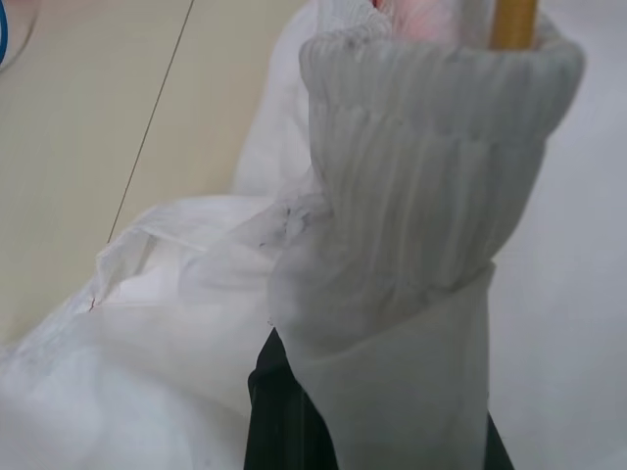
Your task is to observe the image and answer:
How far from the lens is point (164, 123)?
0.27 meters

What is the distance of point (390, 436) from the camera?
2.40 inches

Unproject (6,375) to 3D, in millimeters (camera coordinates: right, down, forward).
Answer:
(-164, 75, 203)

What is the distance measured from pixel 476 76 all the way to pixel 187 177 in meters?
0.19

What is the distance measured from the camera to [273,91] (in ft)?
0.77

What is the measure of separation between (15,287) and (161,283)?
172 millimetres

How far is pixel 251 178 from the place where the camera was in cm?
19.9

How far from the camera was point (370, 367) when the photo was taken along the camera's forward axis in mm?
63

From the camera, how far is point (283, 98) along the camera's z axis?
0.22m

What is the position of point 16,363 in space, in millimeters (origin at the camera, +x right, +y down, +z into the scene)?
(-161, 69, 206)

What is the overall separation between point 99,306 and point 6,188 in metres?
0.20

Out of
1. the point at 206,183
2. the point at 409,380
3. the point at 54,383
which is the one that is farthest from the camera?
the point at 206,183

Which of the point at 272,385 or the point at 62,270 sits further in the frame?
the point at 62,270

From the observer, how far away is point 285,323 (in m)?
0.07

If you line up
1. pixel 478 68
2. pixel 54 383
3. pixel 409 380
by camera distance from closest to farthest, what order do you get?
pixel 409 380, pixel 478 68, pixel 54 383

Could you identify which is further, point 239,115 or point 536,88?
point 239,115

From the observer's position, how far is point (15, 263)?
0.29 metres

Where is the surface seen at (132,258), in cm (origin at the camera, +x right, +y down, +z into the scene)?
(-9.4, 1.1, 20.0)

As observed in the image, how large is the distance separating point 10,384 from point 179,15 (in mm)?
273

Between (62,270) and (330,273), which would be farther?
(62,270)

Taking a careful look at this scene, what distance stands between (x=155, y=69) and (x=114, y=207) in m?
0.11

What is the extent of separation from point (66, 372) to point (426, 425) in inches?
7.50

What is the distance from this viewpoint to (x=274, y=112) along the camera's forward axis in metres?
0.22
